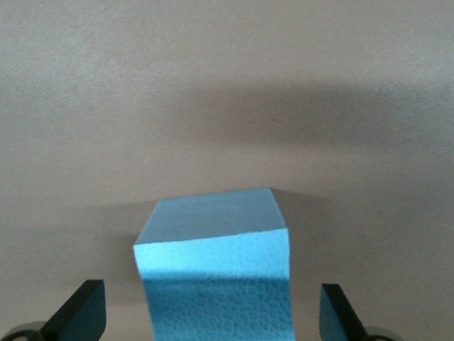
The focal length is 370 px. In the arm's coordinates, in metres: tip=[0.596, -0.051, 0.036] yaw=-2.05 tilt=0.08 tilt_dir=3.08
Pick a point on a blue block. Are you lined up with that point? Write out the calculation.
Blue block: at (212, 251)
Where the gripper would land: (213, 304)
Gap right in the picture ≈ 0.002 m
Gap up in the picture ≈ 0.036 m
Picture right, in the arm's axes = (cos(yaw), sin(yaw)) = (cos(-2.05), sin(-2.05)) = (-0.461, -0.887)
Picture up, in the arm's axes = (-sin(yaw), cos(yaw)) = (0.887, -0.461)
Move = gap right × picture right + gap up × picture up = 0.002 × (-0.461, -0.887) + 0.036 × (0.887, -0.461) = (0.031, -0.018) m
New position = tip + move = (0.596, -0.051) + (0.031, -0.018) = (0.627, -0.069) m
Length of the move = √(0.031² + (-0.018)²) = 0.036 m
Lined up (within 0.02 m)? 0.036 ≥ 0.02, so no
